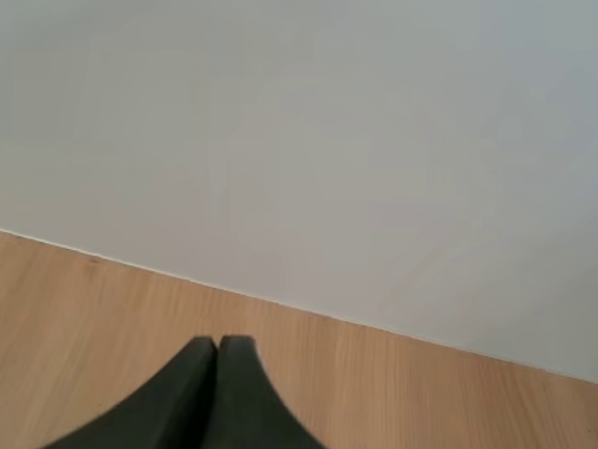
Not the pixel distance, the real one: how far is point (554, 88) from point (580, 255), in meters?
0.147

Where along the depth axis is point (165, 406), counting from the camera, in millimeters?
80

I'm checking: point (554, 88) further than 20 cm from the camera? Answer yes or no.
Yes.

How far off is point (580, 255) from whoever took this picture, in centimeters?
40.0

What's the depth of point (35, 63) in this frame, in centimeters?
32.9

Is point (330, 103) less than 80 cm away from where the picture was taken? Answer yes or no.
Yes.

